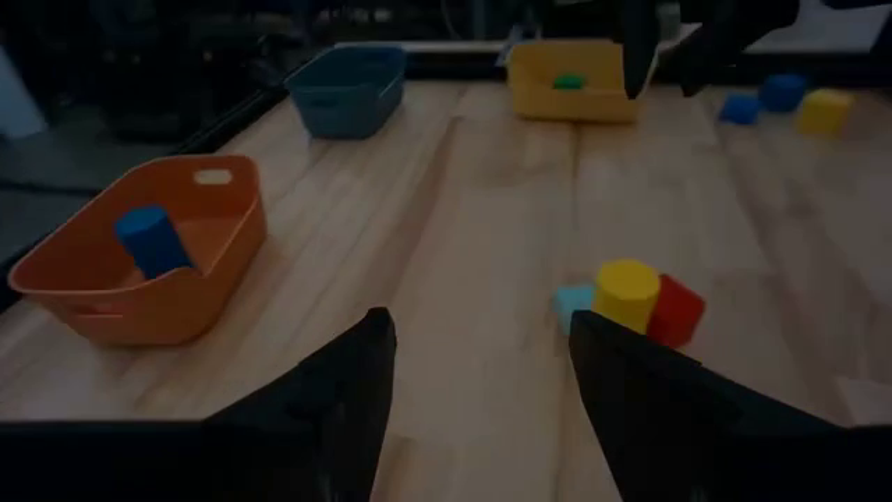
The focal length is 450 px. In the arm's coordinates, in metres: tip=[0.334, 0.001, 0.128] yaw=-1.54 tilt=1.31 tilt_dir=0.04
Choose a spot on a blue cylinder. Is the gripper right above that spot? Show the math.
Blue cylinder: pixel (151, 240)
Going straight down, the gripper lands: below the picture
Gap right in the picture ≈ -0.199 m
Gap up in the picture ≈ 0.154 m
Picture right, in the arm's axes = (cos(yaw), sin(yaw)) = (cos(-1.54), sin(-1.54)) = (0.031, -1.000)
Picture up, in the arm's axes = (-sin(yaw), cos(yaw)) = (1.000, 0.031)
Move = gap right · picture right + gap up · picture up = -0.199 · (0.031, -1.000) + 0.154 · (1.000, 0.031) = (0.148, 0.204) m
Goal = tip + move = (0.334, 0.001) + (0.148, 0.204) = (0.482, 0.205) m
Distance to move = √(0.148² + 0.204²) = 0.252 m
Lined up (within 0.02 m)? 0.252 ≥ 0.02, so no
